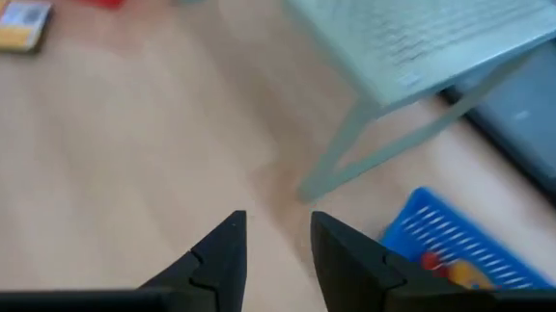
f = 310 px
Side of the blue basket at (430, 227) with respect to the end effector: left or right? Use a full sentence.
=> In the photo, the blue basket at (430, 227) is found to the right of the gripper.
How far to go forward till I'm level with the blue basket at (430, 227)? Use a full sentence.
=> The gripper's remaining advance to be level with the blue basket at (430, 227) is 15.4 cm.
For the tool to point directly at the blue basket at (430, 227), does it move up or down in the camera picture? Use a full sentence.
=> To line up on the blue basket at (430, 227), the camera view shows the gripper should go down.
